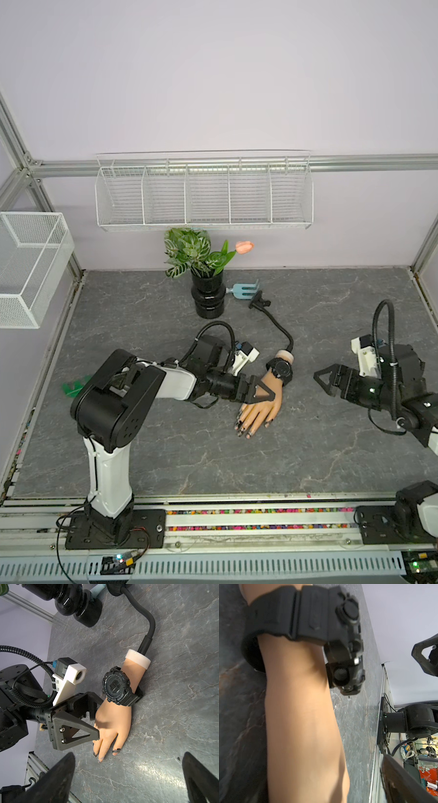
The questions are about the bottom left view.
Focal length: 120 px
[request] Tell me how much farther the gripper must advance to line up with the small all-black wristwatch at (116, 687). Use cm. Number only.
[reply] 12.4
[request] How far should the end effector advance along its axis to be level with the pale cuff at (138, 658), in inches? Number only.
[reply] 6.3
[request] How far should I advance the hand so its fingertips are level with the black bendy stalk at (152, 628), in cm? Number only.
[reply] 20.4
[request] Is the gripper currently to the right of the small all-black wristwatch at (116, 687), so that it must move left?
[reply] yes
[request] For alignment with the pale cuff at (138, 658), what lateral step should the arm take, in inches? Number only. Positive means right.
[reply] 0.7
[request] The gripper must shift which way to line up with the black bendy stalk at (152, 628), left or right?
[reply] right
